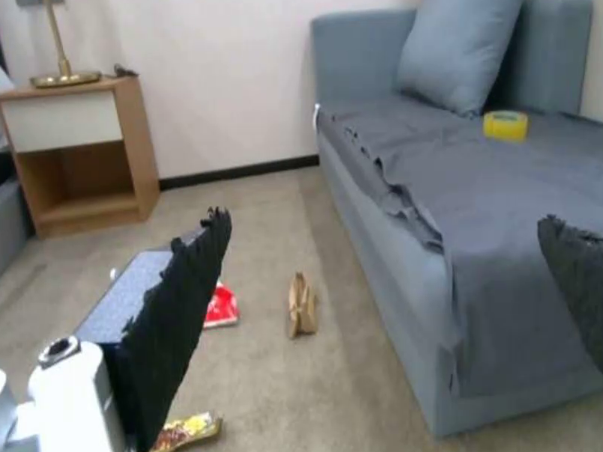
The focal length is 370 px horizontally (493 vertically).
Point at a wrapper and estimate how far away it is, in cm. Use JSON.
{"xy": [182, 432], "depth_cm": 72.6}
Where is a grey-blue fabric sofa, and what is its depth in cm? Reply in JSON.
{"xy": [515, 209], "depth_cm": 65.4}
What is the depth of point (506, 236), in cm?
57.7
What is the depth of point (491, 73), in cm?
121.5
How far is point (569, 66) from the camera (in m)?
1.163
